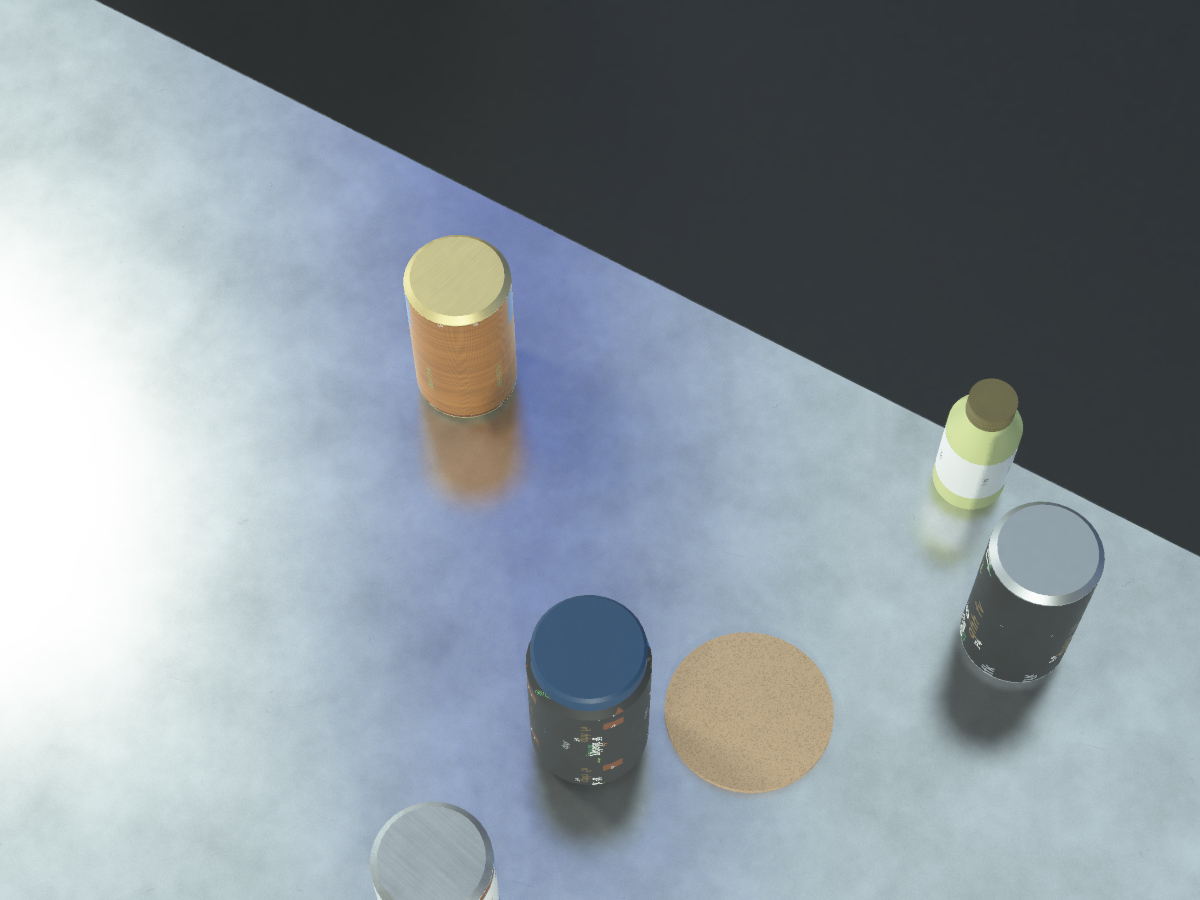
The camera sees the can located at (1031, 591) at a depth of one hundred twenty-four centimetres.
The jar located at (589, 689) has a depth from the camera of one hundred twenty centimetres.
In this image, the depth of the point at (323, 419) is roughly one hundred forty-three centimetres.
